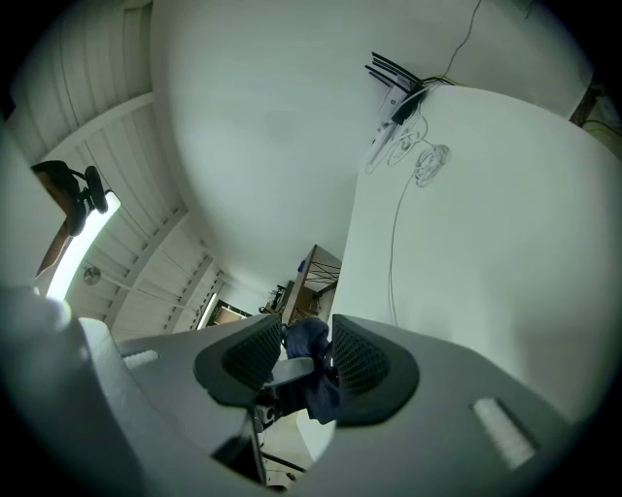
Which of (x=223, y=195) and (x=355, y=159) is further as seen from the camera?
(x=223, y=195)

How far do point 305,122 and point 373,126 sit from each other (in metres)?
0.356

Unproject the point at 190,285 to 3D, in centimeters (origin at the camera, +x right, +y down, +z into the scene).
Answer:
(-265.6, 91.1, 264.9)

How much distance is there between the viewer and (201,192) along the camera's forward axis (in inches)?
53.59

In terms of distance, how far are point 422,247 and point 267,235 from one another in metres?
1.572

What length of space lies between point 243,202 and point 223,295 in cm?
357.9

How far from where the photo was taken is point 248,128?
29.29 inches

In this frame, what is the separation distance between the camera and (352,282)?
39.1cm

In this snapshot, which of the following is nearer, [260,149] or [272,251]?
[260,149]

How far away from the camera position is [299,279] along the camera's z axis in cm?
156.7

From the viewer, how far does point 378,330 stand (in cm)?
7.4

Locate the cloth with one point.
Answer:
(309, 342)

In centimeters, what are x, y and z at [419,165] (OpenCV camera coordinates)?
(24.4, -17.8, 26.6)

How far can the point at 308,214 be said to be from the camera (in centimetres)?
120.1

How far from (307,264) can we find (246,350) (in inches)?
54.79

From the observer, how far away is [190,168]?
1.112 meters

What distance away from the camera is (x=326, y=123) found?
0.646m

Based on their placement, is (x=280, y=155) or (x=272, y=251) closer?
(x=280, y=155)
